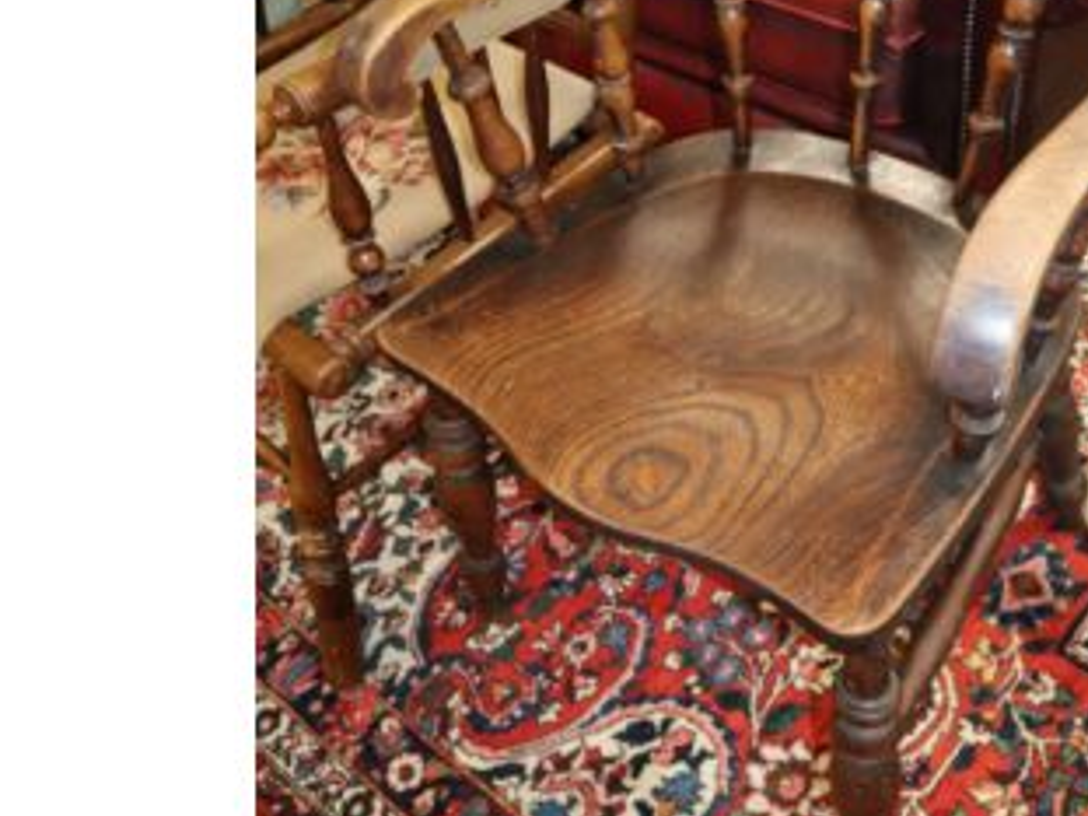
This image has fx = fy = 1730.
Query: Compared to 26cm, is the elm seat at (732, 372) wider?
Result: Yes.
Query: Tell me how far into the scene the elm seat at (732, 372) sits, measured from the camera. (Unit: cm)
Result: Roughly 120.2cm.
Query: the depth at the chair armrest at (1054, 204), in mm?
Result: The camera is 972mm from the chair armrest at (1054, 204).
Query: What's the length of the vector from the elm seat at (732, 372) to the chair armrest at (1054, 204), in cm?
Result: About 31.5cm, straight-line.
